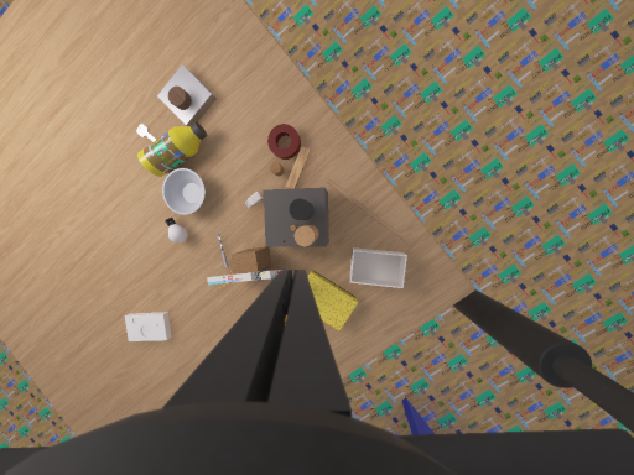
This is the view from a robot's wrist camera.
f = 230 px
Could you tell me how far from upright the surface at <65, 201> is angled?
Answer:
Approx. 90 deg.
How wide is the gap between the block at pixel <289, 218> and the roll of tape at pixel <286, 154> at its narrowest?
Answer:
Approx. 6.9 cm.
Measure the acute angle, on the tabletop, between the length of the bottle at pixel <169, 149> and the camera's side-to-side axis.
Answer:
Approx. 30 deg.
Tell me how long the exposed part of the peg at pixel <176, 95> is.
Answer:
Approx. 1.9 cm.
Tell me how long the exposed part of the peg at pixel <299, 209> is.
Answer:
Approx. 4.8 cm.
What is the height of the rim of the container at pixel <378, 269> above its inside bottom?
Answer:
Approx. 3.3 cm.
